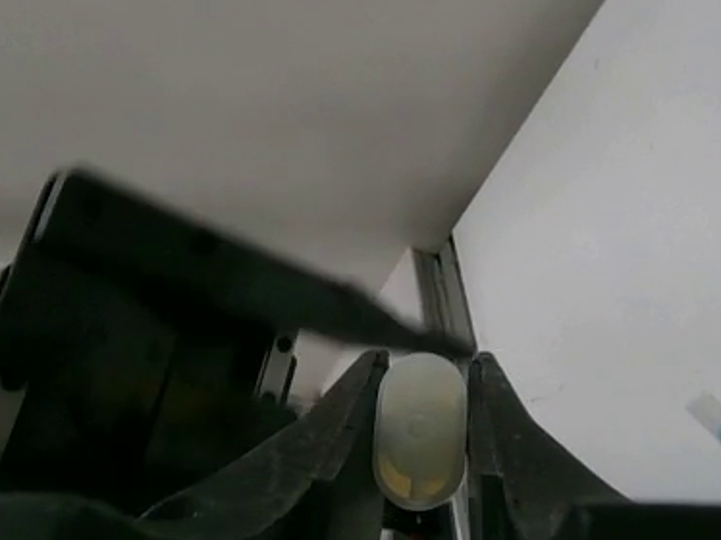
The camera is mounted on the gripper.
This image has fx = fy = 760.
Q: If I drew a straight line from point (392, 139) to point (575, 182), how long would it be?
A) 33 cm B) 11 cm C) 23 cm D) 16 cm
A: C
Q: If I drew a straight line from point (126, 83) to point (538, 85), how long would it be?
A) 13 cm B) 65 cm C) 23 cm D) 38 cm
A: D
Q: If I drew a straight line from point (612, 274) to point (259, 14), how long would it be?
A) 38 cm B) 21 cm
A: A
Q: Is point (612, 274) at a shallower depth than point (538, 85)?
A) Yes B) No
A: A
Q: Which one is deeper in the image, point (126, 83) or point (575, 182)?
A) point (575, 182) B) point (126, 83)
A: B
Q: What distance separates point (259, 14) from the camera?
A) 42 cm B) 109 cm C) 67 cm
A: C
